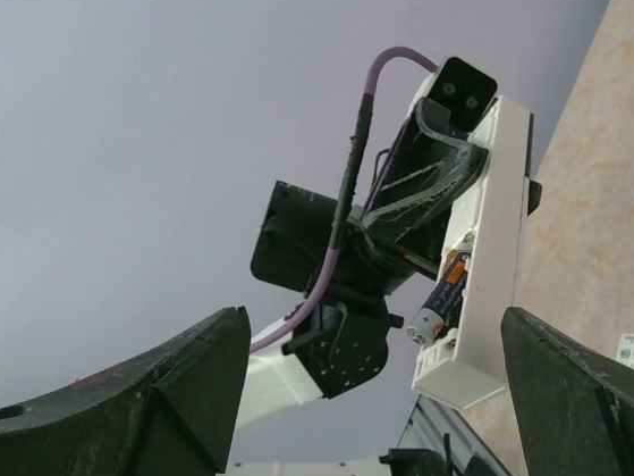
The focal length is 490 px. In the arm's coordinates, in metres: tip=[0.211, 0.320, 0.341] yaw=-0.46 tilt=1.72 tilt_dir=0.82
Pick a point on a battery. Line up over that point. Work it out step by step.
Battery: at (423, 328)
Where the gripper would land: (441, 346)
Error right in the image ~ -0.005 m
Error up in the image ~ 0.013 m
Image right, in the arm's axes = (cos(yaw), sin(yaw)) = (cos(-0.46), sin(-0.46)) = (0.896, -0.444)
Image up, in the arm's axes = (-sin(yaw), cos(yaw)) = (0.444, 0.896)
Move = error right * image right + error up * image up = -0.005 * (0.896, -0.444) + 0.013 * (0.444, 0.896) = (0.001, 0.014) m
New position = tip + move = (0.211, 0.320) + (0.001, 0.014) = (0.212, 0.334) m
Length of the move = sqrt(0.001**2 + 0.014**2) = 0.014 m
Lined up before the move (within 0.02 m)? 0.014 < 0.02, so yes
